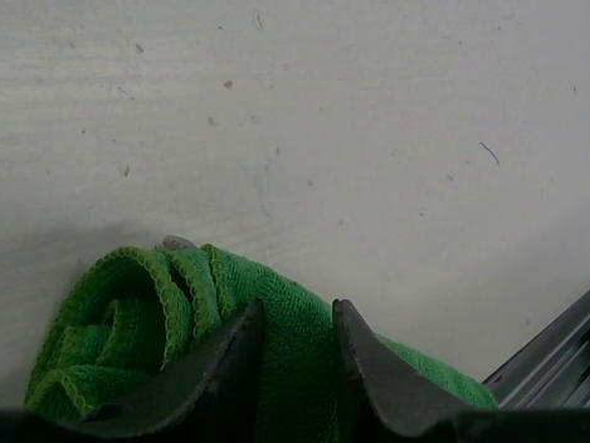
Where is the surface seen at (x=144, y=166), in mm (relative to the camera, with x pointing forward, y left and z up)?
(162, 49, 18)

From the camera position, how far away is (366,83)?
0.223 metres

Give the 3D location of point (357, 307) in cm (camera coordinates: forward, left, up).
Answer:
(22.2, -2.9, -3.9)

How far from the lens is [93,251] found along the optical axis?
0.501 ft

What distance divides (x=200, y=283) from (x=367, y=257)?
10.9 cm

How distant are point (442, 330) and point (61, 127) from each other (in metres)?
0.207

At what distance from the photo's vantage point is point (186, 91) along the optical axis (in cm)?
17.0

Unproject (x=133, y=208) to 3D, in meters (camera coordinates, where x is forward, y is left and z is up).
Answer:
(0.160, 0.051, 0.004)

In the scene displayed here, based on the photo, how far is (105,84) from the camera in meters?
0.154

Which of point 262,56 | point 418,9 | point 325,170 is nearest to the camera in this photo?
point 262,56

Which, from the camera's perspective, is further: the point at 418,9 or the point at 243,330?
the point at 418,9

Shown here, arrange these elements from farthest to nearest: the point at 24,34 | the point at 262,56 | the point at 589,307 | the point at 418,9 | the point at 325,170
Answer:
the point at 589,307 > the point at 418,9 > the point at 325,170 > the point at 262,56 > the point at 24,34

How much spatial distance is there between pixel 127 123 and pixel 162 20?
0.122ft

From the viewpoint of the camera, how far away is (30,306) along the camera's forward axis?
14.3cm

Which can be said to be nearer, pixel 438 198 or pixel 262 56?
pixel 262 56

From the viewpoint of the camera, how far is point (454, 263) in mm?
269

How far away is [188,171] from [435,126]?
0.471ft

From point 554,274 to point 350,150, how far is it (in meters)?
0.221

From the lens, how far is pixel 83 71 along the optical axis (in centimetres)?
15.0

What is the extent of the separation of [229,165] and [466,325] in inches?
6.90

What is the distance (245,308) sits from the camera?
0.133 meters

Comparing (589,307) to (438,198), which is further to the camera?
(589,307)

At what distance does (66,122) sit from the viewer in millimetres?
147
